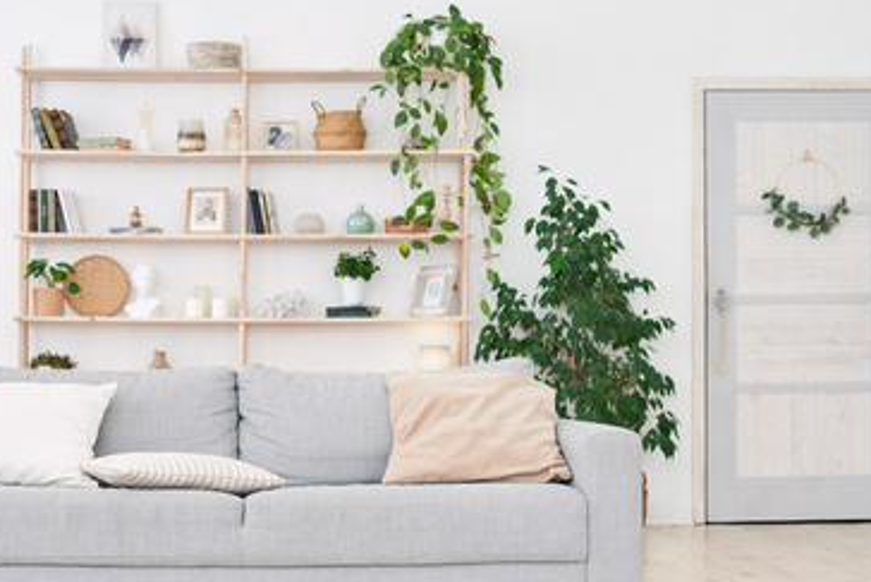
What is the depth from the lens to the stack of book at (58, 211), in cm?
609.0
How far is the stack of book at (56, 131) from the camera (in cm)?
607.6
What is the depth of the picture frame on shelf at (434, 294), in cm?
610.9
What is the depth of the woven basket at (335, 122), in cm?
609.0
